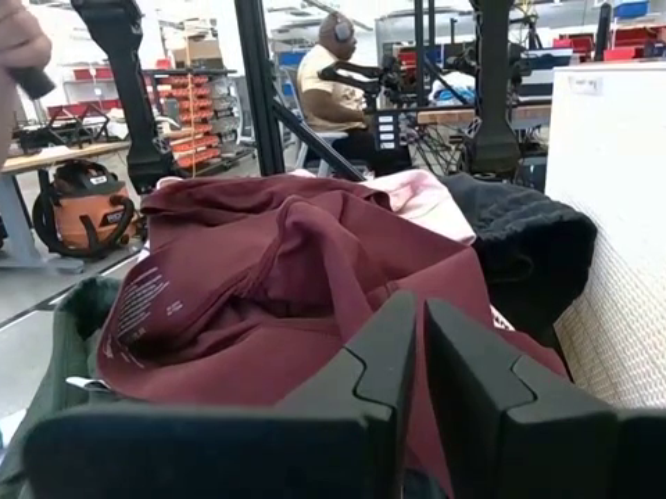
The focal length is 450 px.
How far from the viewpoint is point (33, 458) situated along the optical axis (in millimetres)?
36

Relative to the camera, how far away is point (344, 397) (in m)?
0.06

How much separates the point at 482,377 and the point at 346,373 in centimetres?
2.1

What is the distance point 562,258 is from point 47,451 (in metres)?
0.29

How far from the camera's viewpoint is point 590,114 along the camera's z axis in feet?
0.96

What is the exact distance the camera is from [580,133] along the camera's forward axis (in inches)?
12.29

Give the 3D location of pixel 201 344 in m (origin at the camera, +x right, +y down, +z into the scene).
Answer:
(-0.063, 0.047, 0.226)

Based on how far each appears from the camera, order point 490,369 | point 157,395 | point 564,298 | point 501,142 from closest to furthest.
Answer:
point 490,369 → point 157,395 → point 564,298 → point 501,142

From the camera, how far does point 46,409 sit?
0.810 feet

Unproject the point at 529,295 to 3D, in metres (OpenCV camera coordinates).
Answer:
(0.129, 0.031, 0.285)

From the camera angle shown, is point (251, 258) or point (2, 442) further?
point (2, 442)

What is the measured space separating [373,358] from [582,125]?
0.31 meters

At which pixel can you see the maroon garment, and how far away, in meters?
(264, 279), 0.217 meters

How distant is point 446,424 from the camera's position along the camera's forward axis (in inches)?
3.46

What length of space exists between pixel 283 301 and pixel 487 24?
602mm

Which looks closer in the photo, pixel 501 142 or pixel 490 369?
pixel 490 369

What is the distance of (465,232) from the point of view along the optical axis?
9.34 inches

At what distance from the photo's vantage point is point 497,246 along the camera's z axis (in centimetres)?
26.1
